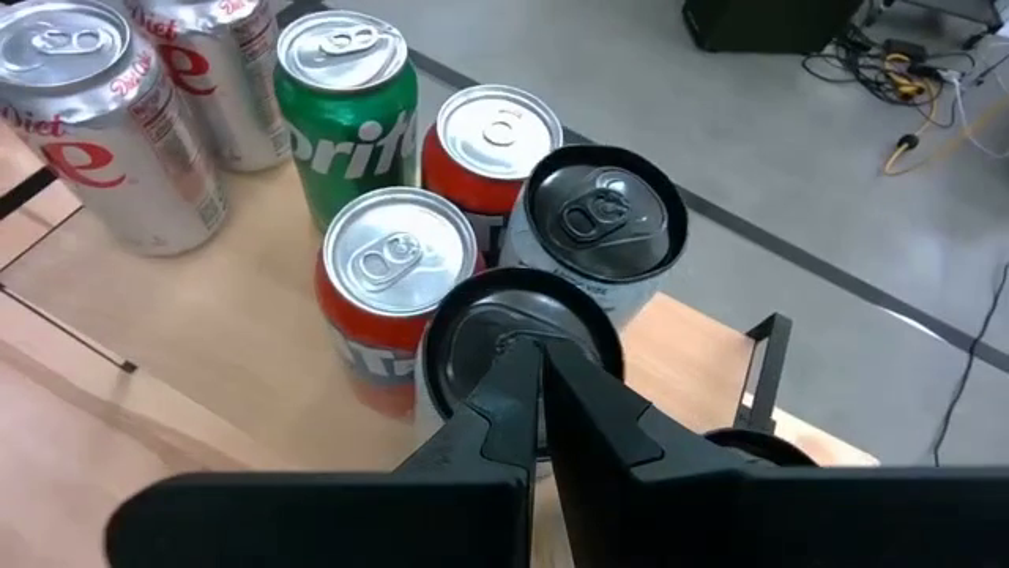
Operator: In this wrist-camera shot, is the white can @ (x=596, y=221) to the right or the left of the green Sprite can @ (x=344, y=79)?
Robot: right
Operator: Would the gripper, opening to 3 centimetres, be too small for the white can @ (x=596, y=221)?
Robot: yes
Operator: For moving the white can @ (x=596, y=221) to the red-orange can @ (x=495, y=133), state the direction in the image: up or down.
Robot: up
Operator: Image-space vertical direction of the white can @ (x=596, y=221) relative to the green Sprite can @ (x=344, y=79): up or down?
Robot: down
Operator: The red-orange can @ (x=495, y=133) is the target. Which way does the Diet Coke @ (x=92, y=109) have to move in the image to reach it, right or left?
Robot: right
Operator: To reach the white can @ (x=596, y=221), which vertical direction in the picture must the Diet Coke @ (x=92, y=109) travel?
Robot: down
